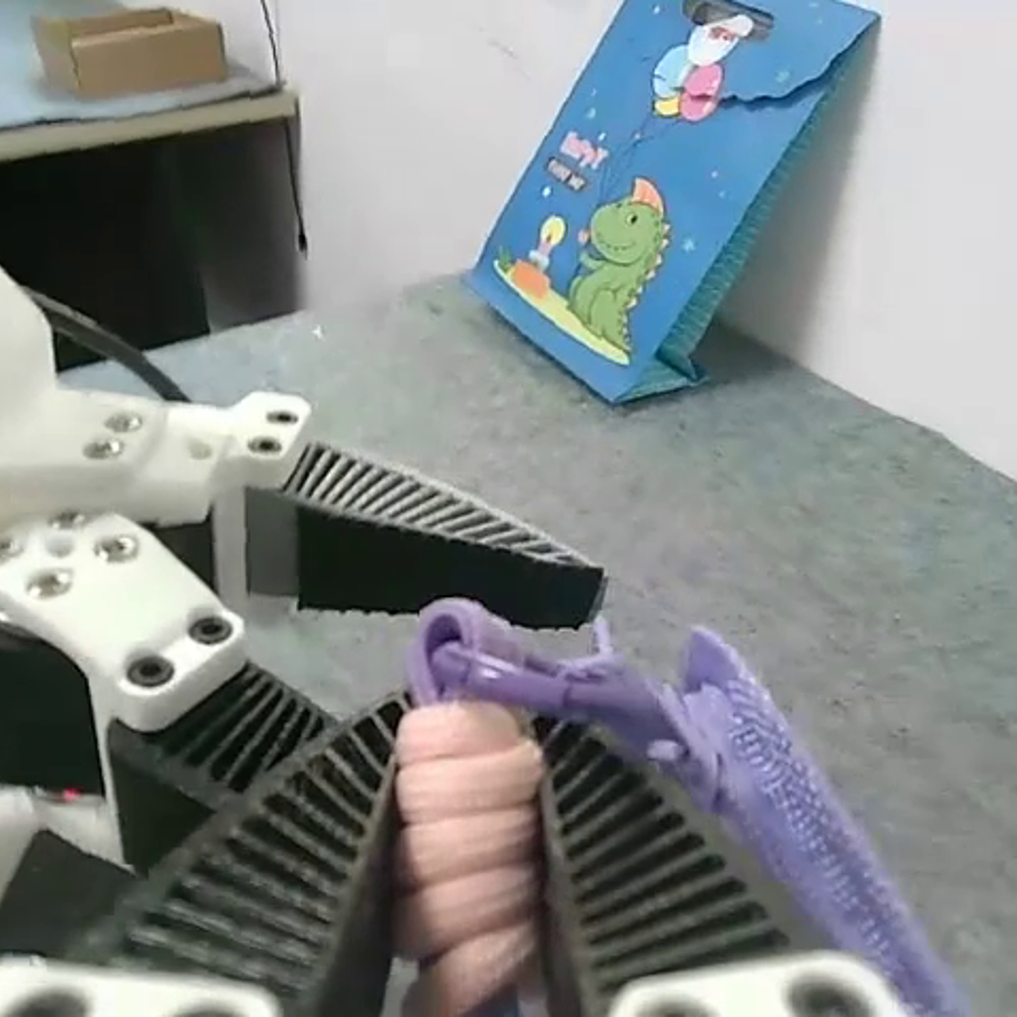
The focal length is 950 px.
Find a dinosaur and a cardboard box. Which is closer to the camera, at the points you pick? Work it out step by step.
Dinosaur: at (621, 261), depth: about 61.9 cm
Cardboard box: at (130, 47), depth: about 110.5 cm
Compare the depths: 61.9 < 110.5
Closer: dinosaur
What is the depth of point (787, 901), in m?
0.09
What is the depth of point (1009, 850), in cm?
36.1
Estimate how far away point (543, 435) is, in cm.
58.6
